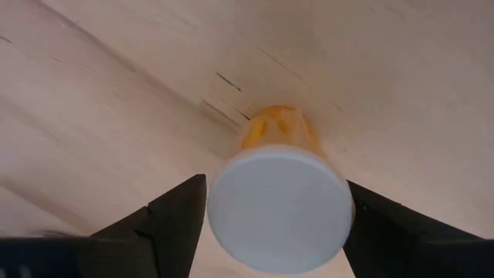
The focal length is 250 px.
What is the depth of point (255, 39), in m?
0.120
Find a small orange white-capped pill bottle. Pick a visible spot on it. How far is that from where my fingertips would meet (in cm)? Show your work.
Where the fingertips would meet: pixel (268, 183), depth ≈ 10.9 cm
Small orange white-capped pill bottle: pixel (279, 196), depth ≈ 7.6 cm
Ahead = object depth - fingertip depth = 7.6 - 10.9 = -3.3 cm
Right of the fingertips ≈ 0.0 cm
Down from the fingertips ≈ -0.1 cm
Straight-line distance = √(ahead² + right² + down²) = √((-3.3)² + 0.0² + (-0.1)²) = 3.3 cm
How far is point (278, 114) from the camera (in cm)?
12.6
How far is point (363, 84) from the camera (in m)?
0.121
